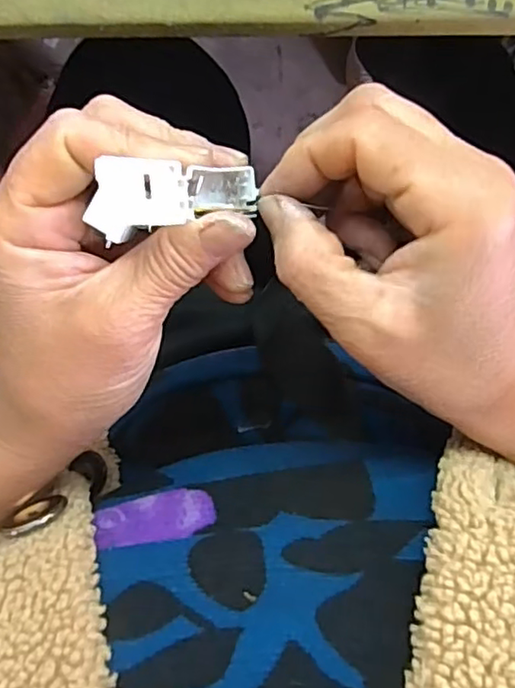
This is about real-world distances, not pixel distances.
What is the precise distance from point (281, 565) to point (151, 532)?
0.208 feet

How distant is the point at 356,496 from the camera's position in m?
0.24

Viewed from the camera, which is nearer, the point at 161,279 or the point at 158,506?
the point at 161,279

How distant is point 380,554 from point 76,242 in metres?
0.14

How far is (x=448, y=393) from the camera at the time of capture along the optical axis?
0.629 feet

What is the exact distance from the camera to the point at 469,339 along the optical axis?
0.586 feet

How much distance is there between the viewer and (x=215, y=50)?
3.211 ft

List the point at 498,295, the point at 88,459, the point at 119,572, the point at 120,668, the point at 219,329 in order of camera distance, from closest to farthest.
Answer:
the point at 498,295 < the point at 120,668 < the point at 119,572 < the point at 88,459 < the point at 219,329

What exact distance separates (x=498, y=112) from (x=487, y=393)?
0.42 meters

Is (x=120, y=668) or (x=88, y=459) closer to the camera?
(x=120, y=668)

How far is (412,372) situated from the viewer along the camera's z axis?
0.19 meters

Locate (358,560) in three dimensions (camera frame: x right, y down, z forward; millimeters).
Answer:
(33, 68, 205)

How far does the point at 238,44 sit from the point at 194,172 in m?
0.88

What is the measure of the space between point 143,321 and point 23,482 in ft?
0.27

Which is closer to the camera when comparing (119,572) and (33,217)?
(33,217)

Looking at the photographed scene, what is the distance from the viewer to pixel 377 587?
19.8 cm

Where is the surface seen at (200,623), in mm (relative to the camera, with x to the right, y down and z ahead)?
(-17, 84, 200)

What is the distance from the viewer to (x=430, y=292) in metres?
0.18

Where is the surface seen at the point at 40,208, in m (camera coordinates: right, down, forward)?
(-0.065, -0.042, 0.187)

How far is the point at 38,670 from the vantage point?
0.19 meters

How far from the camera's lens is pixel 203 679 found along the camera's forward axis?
0.19 meters

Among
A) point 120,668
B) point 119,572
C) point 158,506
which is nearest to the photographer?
point 120,668
